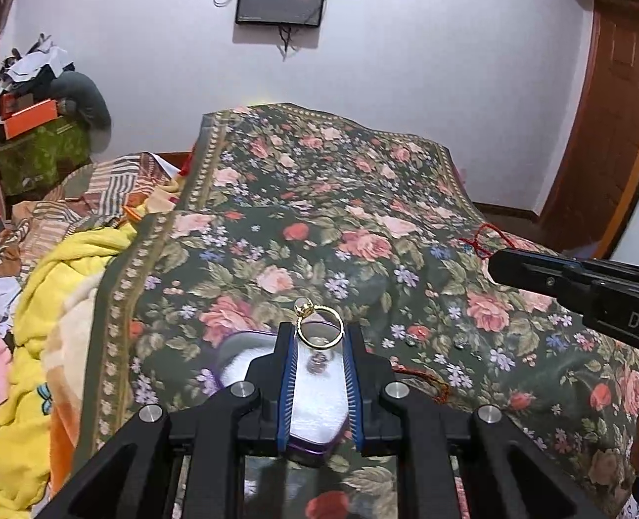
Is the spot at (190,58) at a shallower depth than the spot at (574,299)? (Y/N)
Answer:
N
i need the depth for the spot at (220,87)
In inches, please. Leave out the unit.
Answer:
51
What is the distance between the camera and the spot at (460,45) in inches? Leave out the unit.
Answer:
49
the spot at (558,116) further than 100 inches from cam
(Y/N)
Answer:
N
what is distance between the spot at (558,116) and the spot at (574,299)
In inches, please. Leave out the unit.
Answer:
95
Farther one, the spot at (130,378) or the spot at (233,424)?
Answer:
spot at (130,378)
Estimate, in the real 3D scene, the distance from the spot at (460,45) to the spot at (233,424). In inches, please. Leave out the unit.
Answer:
74
